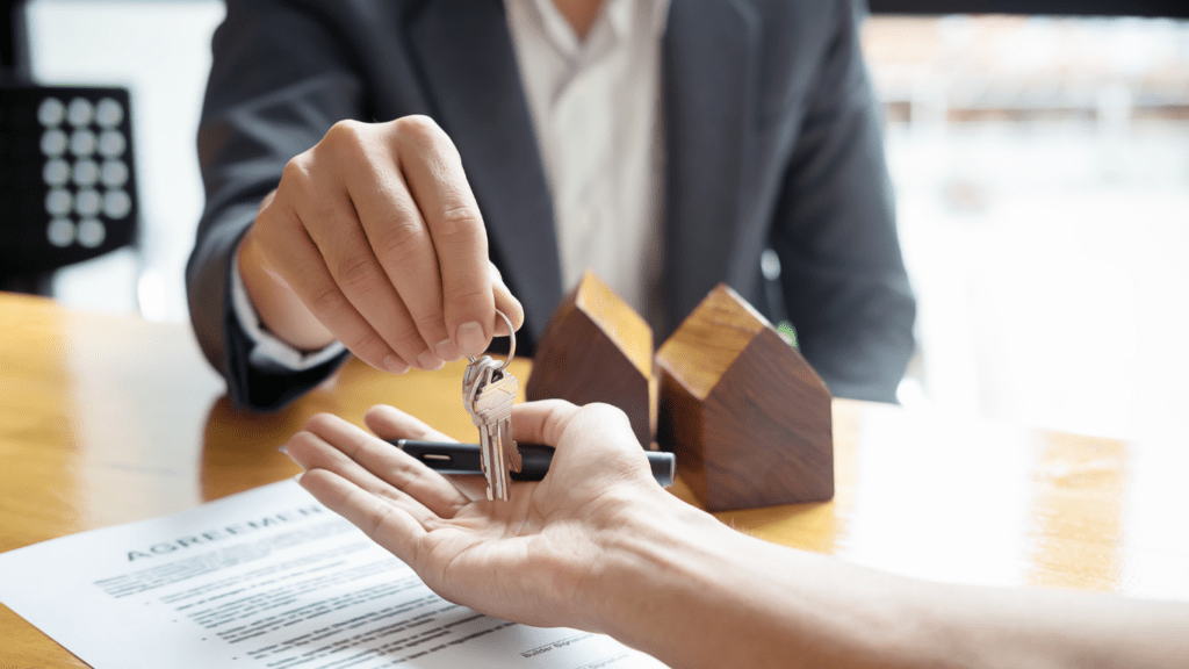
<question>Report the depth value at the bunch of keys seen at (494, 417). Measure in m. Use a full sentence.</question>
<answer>In this image, the depth of the bunch of keys seen at (494, 417) is roughly 0.52m.</answer>
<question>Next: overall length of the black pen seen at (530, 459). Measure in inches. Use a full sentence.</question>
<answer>The longest visible dimension of the black pen seen at (530, 459) is 5in.</answer>
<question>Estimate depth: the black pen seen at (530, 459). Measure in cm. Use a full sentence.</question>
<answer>The depth of the black pen seen at (530, 459) is 53cm.</answer>
